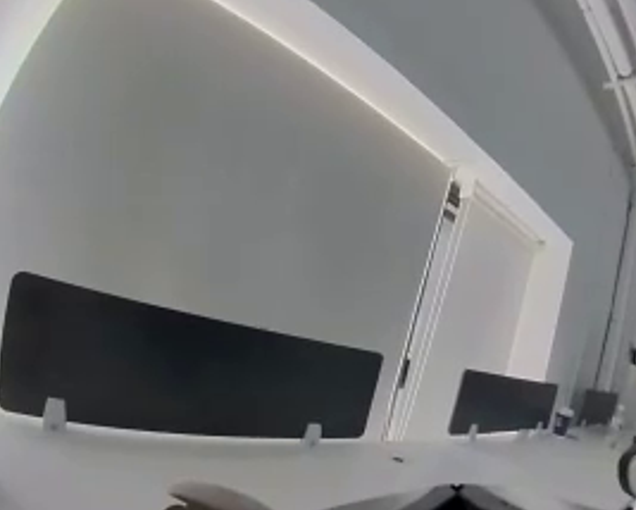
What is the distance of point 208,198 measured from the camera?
905 mm

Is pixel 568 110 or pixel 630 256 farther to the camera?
pixel 630 256

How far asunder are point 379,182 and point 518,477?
97.5cm

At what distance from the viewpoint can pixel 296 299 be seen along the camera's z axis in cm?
101.4

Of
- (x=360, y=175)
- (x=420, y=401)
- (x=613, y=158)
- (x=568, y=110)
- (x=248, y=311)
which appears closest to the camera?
(x=248, y=311)

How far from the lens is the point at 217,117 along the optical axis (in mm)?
912

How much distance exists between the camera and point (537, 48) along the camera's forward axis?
139.3 cm

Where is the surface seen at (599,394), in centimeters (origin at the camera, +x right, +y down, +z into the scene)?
(163.8, 82.3, 159.2)

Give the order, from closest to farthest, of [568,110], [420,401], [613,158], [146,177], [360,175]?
[146,177], [360,175], [420,401], [568,110], [613,158]

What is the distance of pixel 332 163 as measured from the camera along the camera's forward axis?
1.066 meters

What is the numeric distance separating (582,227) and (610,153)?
2.686ft

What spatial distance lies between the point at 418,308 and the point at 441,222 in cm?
34.4

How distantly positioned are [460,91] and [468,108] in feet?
0.202

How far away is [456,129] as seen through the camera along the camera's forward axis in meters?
1.120

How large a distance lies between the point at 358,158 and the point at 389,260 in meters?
0.336

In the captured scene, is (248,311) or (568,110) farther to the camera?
(568,110)

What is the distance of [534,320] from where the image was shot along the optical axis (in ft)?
5.202

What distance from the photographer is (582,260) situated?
1650mm

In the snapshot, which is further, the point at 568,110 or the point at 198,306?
the point at 568,110

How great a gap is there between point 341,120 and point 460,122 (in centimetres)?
39.4

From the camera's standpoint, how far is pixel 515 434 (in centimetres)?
120.2

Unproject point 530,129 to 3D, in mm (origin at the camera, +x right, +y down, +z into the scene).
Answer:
(853, -575, 1344)

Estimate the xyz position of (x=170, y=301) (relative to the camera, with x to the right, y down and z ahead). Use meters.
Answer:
(-0.340, 0.098, 0.859)
